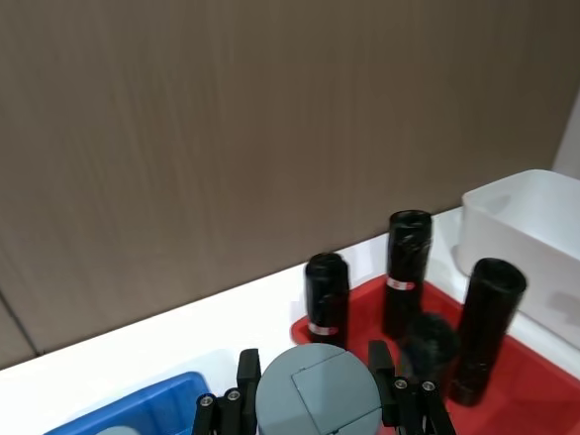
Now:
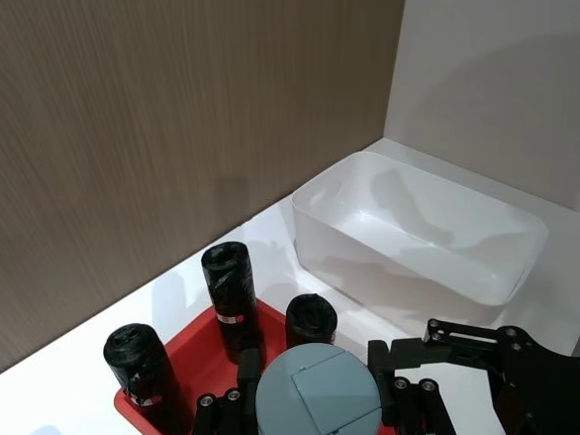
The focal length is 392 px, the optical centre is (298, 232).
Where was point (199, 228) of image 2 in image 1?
[363, 219]
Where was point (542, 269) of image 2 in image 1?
out of view
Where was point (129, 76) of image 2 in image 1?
[344, 66]
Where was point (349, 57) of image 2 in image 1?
[532, 82]
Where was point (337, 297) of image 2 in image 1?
hidden
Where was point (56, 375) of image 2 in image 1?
[231, 312]
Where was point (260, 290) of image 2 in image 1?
hidden
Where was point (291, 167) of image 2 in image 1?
[455, 182]
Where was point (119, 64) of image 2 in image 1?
[340, 55]
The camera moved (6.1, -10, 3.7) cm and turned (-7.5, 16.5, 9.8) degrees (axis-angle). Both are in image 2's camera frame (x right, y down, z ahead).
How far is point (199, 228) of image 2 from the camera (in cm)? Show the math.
Match in image 1: (363, 219)
Lens distortion: small
Corrected for the turn = (363, 219) rotated by (7.5, -16.5, -9.8) degrees = (242, 166)
Disparity in y = 166 - 228 = -62 px
Pixels from centre = 166 - 232 = -66 px
Depth = (focal length × move down - pixels from centre × move ahead) / disparity = (392 × (-10) - (-66) × 3.7) / (-62) = (-3920 - (-244.2)) / (-62) = -3675.8 / (-62) = 59.3 cm
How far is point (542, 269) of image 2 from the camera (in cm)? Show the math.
Match in image 1: out of view, so can't triangulate
Depth by eye ≈ 59.4 cm
